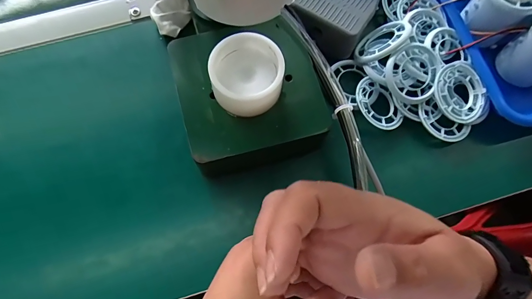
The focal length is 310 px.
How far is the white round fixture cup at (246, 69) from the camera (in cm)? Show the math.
Edges: (247, 31), (247, 116)
Actual size ≈ 7.1 cm
Size in pixels = 116 − 31 = 85 px
Depth = focal length × actual size ÷ size in pixels = 310 × 7.1 ÷ 85 = 25.9 cm
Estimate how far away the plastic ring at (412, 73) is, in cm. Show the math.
Edges: (412, 42), (412, 104)
Actual size ≈ 5.9 cm
Size in pixels = 104 − 42 = 62 px
Depth = focal length × actual size ÷ size in pixels = 310 × 5.9 ÷ 62 = 29.5 cm
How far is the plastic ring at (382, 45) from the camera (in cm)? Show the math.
Edges: (354, 59), (411, 26)
Actual size ≈ 6.6 cm
Size in pixels = √((411 − 354)² + (59 − 26)²) = 66 px
Depth = focal length × actual size ÷ size in pixels = 310 × 6.6 ÷ 66 = 31.0 cm
